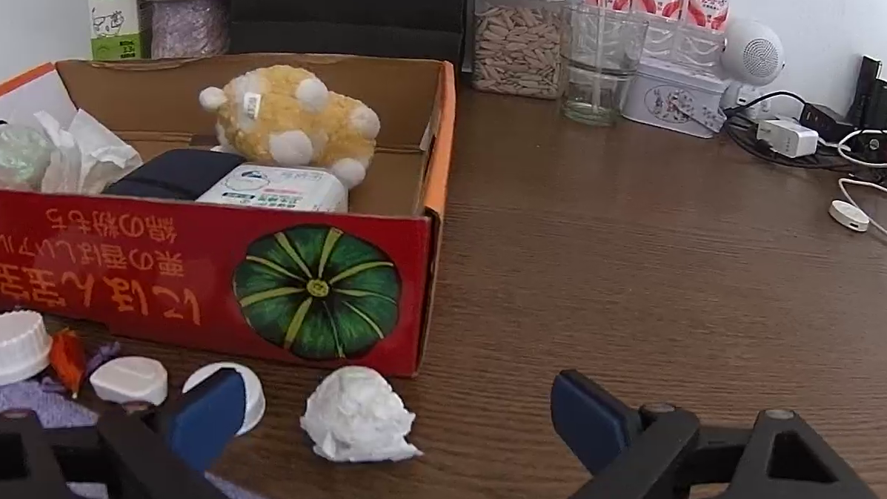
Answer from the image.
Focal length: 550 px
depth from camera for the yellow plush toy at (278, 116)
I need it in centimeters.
Estimated at 25.9 cm.
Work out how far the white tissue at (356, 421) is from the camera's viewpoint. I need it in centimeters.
16.7 cm, roughly.
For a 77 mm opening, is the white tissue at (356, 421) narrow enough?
yes
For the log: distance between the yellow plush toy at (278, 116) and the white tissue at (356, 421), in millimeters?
About 156 mm.
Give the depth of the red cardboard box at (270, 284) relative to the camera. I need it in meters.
0.188 m or so.
